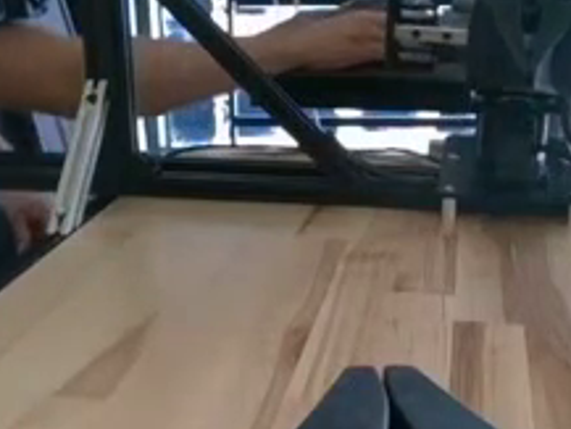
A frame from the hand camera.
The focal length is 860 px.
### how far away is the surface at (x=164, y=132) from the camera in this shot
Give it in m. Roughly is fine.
0.85 m.

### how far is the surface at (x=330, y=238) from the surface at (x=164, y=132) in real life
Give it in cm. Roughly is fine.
24 cm.

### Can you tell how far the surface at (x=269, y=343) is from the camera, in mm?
525 mm.

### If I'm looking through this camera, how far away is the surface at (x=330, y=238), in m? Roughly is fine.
0.69 m.

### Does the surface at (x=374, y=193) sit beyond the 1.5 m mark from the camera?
Nope.

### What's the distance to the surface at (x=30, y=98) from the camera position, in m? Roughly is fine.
0.86 m.

